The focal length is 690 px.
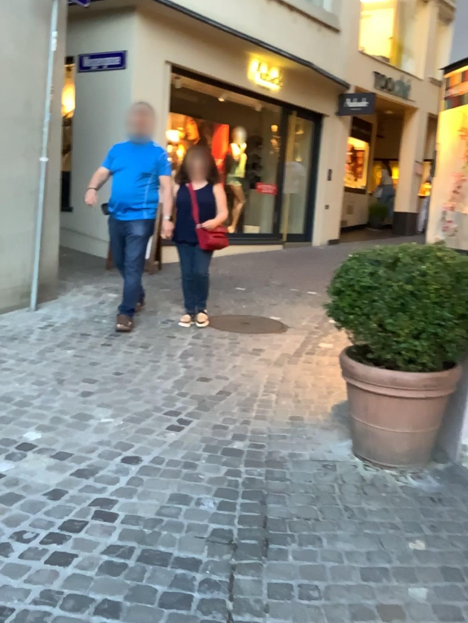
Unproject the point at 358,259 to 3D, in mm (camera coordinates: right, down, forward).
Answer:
(573, -241, 3140)

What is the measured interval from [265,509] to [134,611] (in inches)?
31.2

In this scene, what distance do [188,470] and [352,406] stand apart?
77cm

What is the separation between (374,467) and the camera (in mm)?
3113

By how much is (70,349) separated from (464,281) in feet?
9.35

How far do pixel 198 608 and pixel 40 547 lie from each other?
0.60 metres

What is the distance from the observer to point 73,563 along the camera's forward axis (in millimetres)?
2230

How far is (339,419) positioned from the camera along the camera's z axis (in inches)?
147

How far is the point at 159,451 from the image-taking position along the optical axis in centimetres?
317

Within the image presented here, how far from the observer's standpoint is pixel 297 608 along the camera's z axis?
6.82 ft

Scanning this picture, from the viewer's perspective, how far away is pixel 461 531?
8.48ft

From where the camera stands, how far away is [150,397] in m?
3.92

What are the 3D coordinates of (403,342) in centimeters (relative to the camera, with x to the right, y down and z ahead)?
(70, 13, 284)

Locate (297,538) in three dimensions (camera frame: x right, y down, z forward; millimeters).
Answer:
(230, 814, 2481)

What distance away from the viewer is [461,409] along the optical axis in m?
3.20

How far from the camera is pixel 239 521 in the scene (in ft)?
8.44

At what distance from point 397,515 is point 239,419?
45.5 inches
